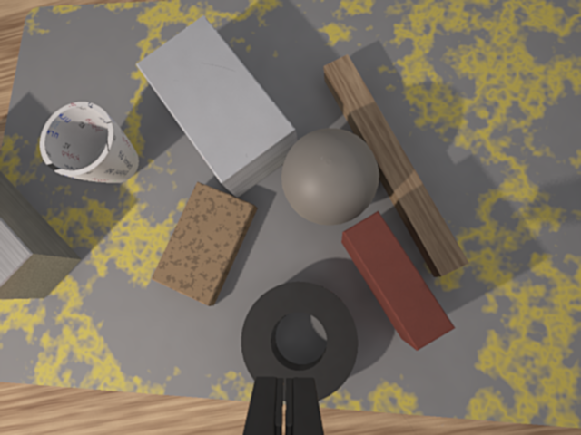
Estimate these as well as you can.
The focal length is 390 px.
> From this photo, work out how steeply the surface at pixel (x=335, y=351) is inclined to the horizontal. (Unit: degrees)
0
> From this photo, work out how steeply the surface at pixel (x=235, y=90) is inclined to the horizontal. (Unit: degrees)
0
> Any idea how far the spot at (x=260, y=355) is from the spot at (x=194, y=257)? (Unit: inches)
2.8
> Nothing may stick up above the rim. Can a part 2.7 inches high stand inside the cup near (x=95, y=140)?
Nope.
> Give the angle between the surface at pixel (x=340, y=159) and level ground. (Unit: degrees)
12
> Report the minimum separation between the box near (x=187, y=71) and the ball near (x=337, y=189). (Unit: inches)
0.2
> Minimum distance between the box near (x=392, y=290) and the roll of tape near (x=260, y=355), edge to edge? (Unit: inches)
0.7
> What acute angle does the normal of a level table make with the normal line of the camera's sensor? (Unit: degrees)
12
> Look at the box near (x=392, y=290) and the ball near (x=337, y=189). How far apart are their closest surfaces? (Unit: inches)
0.2
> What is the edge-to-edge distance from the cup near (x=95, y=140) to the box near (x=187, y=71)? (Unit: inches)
1.2
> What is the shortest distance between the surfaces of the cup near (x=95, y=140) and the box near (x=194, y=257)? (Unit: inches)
1.8
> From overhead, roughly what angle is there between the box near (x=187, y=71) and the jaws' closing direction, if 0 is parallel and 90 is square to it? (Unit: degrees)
53
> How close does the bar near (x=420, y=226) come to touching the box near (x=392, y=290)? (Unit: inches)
0.6
